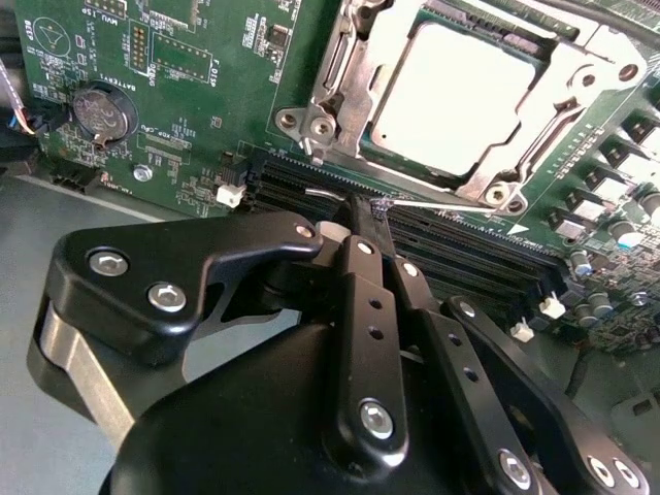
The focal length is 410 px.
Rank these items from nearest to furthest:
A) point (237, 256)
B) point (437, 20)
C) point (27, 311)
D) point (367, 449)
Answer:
point (367, 449) → point (237, 256) → point (437, 20) → point (27, 311)

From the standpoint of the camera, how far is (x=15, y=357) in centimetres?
12.6

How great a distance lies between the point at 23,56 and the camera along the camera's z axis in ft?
0.477

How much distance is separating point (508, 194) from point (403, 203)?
0.128ft

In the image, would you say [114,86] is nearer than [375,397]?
No

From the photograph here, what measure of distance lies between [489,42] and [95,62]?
0.432 feet

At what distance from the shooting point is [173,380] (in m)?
0.068

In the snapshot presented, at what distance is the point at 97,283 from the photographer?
0.067m

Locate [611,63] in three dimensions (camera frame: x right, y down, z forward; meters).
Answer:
(0.084, -0.054, 0.119)

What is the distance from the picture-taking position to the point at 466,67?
122 millimetres

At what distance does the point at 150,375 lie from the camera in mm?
67

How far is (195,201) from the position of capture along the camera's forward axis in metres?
0.180

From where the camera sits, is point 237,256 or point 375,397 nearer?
point 375,397

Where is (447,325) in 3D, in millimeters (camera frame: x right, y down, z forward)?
(28, 19, 97)

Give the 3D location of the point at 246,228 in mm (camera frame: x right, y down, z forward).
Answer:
(-20, -4, 101)

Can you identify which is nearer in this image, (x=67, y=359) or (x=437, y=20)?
(x=67, y=359)

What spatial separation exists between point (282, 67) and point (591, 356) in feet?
0.685

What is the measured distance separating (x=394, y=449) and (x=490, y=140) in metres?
0.110

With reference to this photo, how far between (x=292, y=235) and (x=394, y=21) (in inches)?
2.70

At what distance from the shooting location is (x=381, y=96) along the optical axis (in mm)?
132

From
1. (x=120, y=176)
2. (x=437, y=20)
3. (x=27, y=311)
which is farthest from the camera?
(x=120, y=176)

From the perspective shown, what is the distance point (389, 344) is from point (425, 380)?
14mm

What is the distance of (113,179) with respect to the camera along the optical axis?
0.178 meters
